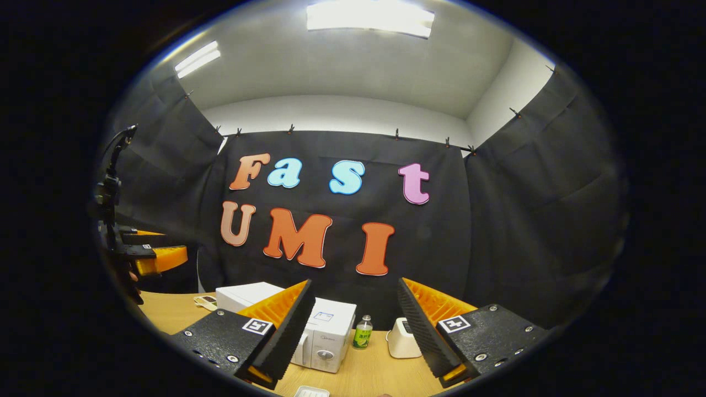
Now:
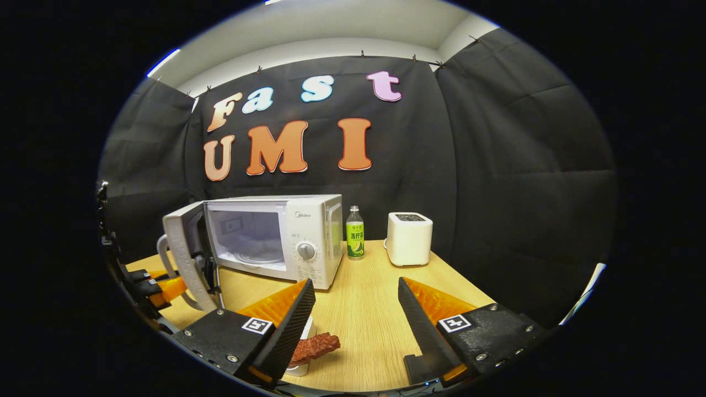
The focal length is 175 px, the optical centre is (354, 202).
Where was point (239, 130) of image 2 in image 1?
[261, 203]
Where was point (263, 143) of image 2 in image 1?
[285, 228]
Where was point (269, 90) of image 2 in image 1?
[298, 164]
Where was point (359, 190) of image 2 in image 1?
[371, 292]
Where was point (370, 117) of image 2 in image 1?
[395, 222]
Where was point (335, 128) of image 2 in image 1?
[358, 230]
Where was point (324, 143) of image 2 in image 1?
[345, 244]
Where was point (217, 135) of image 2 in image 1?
[238, 197]
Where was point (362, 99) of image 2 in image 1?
[390, 199]
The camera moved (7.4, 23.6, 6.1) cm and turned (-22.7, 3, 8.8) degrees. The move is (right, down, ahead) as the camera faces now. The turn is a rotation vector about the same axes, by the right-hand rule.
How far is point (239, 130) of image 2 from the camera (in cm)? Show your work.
Match in image 1: (261, 203)
Lens distortion: too large to triangulate
Depth by eye ≈ 79.2 cm
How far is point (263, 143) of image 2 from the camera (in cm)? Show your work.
Match in image 1: (285, 228)
Lens distortion: too large to triangulate
Depth by eye ≈ 81.1 cm
